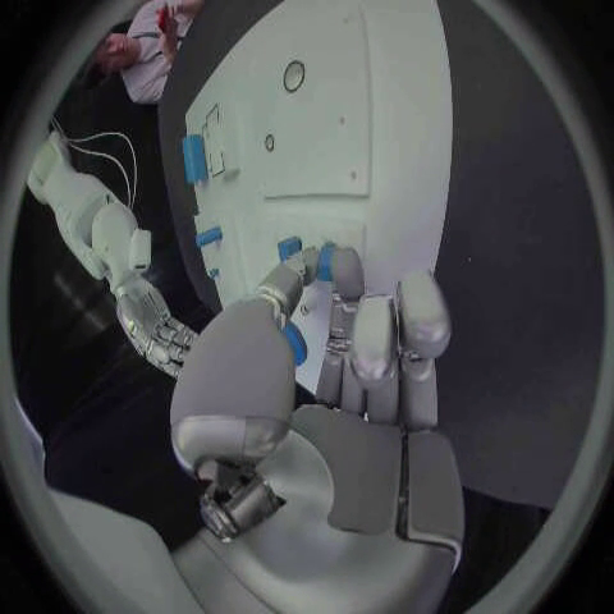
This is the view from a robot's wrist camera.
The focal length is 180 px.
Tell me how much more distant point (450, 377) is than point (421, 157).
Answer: Relative to the camera, point (450, 377) is deeper than point (421, 157) by 1.7 inches.
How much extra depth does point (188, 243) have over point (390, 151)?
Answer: Relative to the camera, point (188, 243) is deeper than point (390, 151) by 11.1 inches.
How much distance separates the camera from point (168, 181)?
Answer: Point (168, 181) lies at roughly 13.8 inches from the camera.
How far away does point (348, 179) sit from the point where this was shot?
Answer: Relative to the camera, point (348, 179) sits at a depth of 4.1 inches.
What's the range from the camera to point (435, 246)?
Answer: In this image, the depth of point (435, 246) is roughly 3.7 inches.
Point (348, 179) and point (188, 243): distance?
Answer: The distance from point (348, 179) to point (188, 243) is 16.9 inches.
